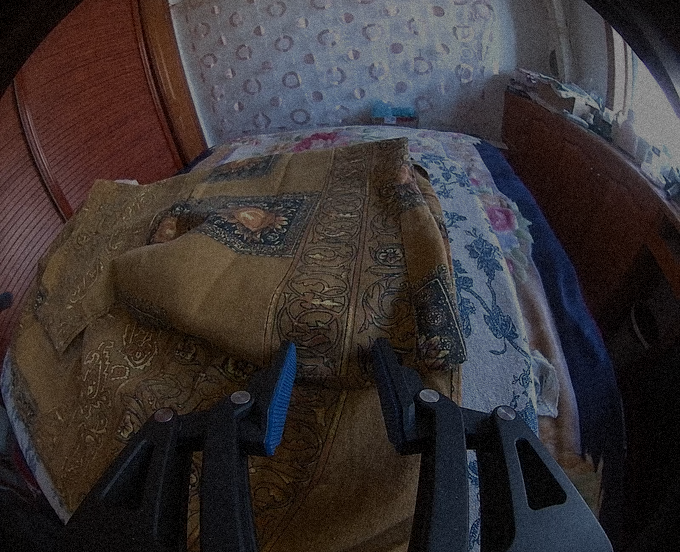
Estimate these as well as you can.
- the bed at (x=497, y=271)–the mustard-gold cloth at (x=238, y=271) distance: 16.8 cm
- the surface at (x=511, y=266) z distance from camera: 48.5 cm
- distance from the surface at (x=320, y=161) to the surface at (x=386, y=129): 109.9 cm
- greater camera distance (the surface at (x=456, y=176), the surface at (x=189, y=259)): the surface at (x=456, y=176)
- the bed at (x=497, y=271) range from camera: 15.1 cm
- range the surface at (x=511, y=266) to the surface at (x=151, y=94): 157.5 cm
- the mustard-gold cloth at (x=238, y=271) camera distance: 15.4 cm
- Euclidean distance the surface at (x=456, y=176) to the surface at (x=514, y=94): 184.8 cm
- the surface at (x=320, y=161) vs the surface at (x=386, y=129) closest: the surface at (x=320, y=161)
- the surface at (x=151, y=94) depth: 77.6 cm
